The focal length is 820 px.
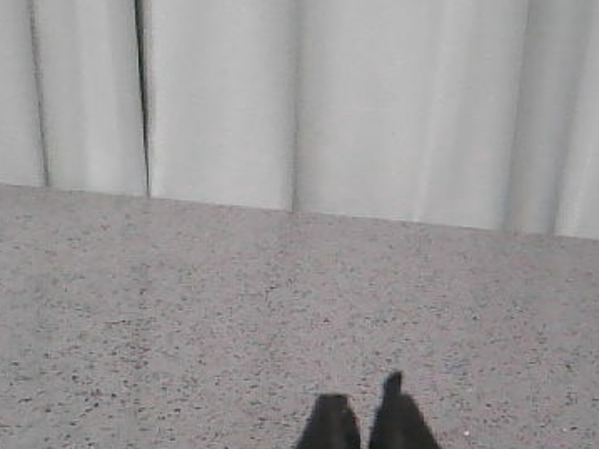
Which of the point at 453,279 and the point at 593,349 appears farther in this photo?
the point at 453,279

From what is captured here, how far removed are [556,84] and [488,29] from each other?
7.8cm

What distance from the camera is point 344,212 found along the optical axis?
2.097 feet

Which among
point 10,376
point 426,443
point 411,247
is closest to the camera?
point 426,443

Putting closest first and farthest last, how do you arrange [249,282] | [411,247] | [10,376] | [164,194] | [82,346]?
[10,376] < [82,346] < [249,282] < [411,247] < [164,194]

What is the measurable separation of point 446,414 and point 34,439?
182 millimetres

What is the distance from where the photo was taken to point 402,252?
0.553 meters

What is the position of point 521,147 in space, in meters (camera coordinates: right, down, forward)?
(0.165, -0.057, 0.602)

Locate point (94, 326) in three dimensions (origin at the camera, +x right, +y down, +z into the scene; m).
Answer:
(-0.107, 0.053, 0.443)

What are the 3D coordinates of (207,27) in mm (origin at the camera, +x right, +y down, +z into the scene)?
(-62, -134, 566)

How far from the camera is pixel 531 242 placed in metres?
0.587

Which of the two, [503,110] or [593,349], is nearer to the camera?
[593,349]

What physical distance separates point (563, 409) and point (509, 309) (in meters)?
0.100

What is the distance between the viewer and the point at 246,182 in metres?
0.607

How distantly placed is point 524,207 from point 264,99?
0.214m

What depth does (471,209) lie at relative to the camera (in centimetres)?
60.2

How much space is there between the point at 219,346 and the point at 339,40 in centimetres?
26.6

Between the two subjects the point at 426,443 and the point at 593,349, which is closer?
the point at 426,443

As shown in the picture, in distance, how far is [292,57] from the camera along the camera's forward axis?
58.8 cm

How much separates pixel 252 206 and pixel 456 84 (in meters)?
0.173

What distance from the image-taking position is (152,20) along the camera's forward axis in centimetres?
56.8

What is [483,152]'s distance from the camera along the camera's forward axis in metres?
0.583

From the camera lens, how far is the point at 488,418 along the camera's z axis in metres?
0.385
